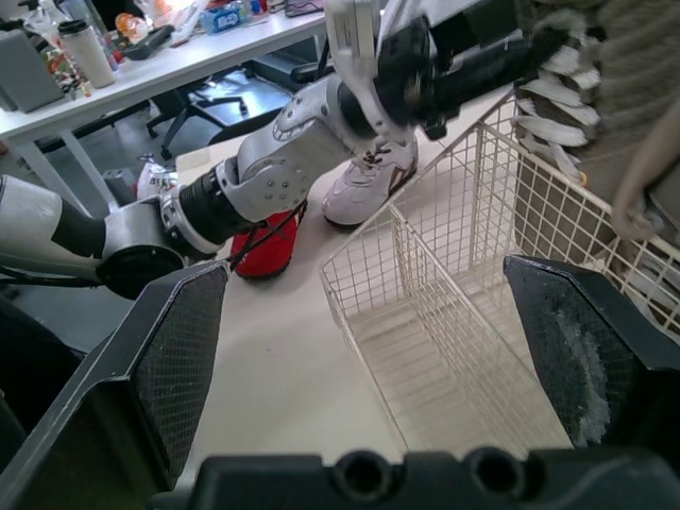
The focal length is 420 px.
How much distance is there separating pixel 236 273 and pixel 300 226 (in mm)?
98

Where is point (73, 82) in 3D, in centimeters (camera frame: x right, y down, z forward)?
(-75.9, -48.0, 114.9)

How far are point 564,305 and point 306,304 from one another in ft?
1.20

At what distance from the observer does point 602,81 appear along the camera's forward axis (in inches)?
7.33

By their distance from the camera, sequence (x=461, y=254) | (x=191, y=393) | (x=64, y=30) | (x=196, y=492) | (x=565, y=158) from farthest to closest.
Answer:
(x=64, y=30)
(x=461, y=254)
(x=565, y=158)
(x=191, y=393)
(x=196, y=492)

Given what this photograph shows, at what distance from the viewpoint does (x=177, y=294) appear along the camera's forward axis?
0.243 feet

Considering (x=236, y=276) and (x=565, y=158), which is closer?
(x=565, y=158)

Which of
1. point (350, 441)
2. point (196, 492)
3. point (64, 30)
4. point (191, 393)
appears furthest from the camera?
point (64, 30)

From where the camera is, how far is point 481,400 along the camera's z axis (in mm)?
330

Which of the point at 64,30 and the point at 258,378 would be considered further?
the point at 64,30

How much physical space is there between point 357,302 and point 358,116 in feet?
0.68

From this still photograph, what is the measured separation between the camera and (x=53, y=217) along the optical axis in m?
0.30

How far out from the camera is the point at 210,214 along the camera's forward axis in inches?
12.74

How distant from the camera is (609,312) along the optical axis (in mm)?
66

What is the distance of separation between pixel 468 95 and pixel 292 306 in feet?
0.90

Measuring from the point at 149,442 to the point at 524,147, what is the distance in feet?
0.85

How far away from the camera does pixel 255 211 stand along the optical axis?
1.053ft

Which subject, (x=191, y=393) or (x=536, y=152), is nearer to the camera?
(x=191, y=393)

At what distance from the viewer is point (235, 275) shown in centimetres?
47.4

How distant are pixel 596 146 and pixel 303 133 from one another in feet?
0.56

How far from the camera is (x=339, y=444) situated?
32.4 centimetres

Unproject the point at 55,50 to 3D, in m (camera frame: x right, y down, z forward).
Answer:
(-0.790, -0.556, 1.120)

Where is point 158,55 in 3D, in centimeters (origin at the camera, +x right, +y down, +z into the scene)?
(-54.8, -58.5, 121.5)
